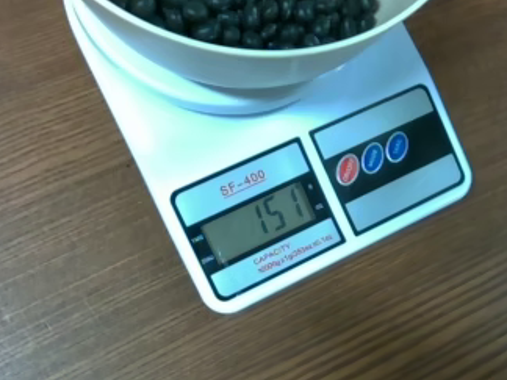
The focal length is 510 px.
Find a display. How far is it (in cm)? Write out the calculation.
Location: (273, 215)
Edges: (211, 246), (306, 198)
Span in the image = sqrt((306 - 211)^2 + (246 - 198)^2) = 106 px
True span ≈ 5.1 cm
Distance = focal length * true span / span in the image = 510 * 5.1 / 106 = 24.5 cm
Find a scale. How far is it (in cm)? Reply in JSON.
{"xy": [293, 171], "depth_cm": 24.3}
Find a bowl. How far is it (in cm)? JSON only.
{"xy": [216, 64], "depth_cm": 16.8}
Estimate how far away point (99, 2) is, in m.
0.152
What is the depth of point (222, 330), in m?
0.250
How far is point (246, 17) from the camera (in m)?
0.197
